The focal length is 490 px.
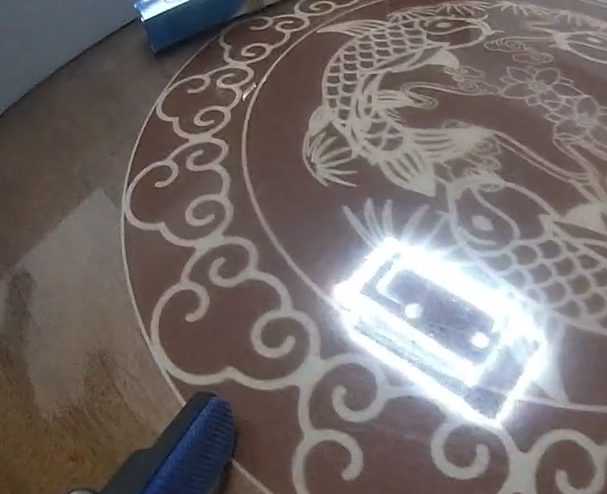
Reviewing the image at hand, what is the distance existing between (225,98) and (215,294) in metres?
0.106

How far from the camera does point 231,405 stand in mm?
129

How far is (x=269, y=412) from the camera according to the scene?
0.125 m

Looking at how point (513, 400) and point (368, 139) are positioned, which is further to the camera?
point (368, 139)

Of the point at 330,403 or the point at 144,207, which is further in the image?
the point at 144,207

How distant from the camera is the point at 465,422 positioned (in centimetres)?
11.1

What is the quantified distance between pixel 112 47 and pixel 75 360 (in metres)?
0.224

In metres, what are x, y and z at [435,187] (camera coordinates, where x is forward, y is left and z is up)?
(0.159, -0.044, 0.020)

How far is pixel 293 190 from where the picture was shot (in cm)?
17.2

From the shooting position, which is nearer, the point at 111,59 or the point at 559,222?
the point at 559,222

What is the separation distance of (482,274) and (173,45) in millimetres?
228

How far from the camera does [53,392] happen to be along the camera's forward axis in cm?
14.4

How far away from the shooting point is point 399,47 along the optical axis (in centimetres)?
21.8

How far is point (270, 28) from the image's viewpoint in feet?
0.836

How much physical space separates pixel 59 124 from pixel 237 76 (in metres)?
0.108

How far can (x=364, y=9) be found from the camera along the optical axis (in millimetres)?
249

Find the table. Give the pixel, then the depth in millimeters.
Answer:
(31, 348), 157 millimeters

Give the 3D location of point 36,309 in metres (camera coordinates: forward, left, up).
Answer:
(0.167, 0.105, -0.023)
